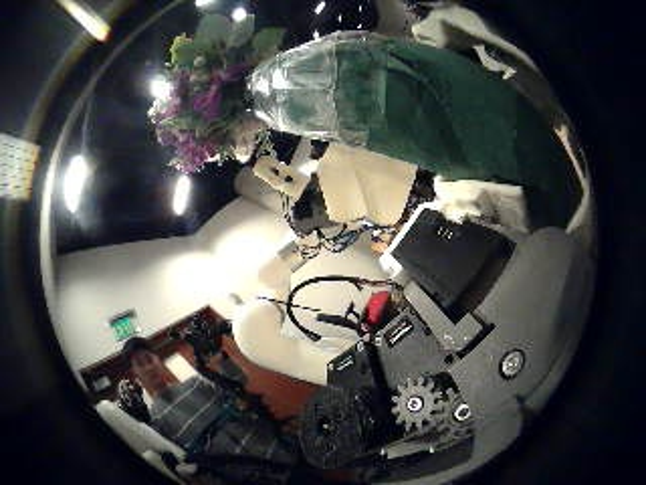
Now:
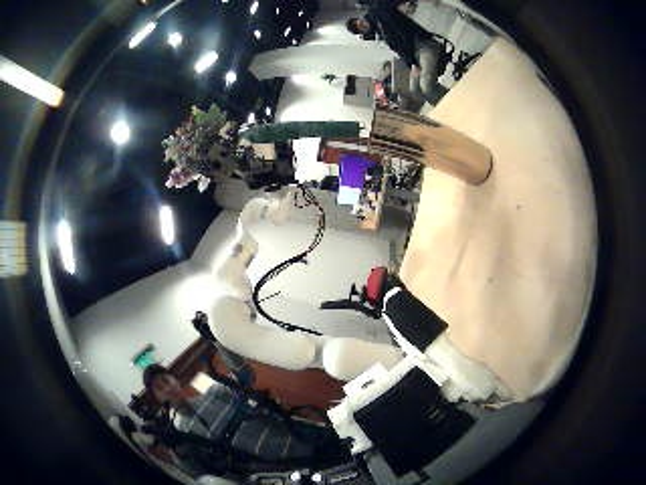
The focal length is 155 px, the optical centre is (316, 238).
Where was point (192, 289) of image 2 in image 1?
[187, 266]
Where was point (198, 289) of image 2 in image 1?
[194, 268]
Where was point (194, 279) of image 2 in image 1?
[191, 256]
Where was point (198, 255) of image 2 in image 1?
[205, 234]
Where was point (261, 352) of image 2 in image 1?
[298, 359]
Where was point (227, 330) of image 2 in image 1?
[265, 329]
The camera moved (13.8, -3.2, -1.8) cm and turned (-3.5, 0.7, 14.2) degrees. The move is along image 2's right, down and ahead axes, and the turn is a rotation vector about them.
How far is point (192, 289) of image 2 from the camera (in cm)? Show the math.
Match in image 1: (187, 266)
Lens distortion: too large to triangulate
Depth by eye ≈ 208.9 cm
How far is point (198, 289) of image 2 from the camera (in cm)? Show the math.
Match in image 1: (194, 268)
Lens distortion: too large to triangulate
Depth by eye ≈ 211.5 cm
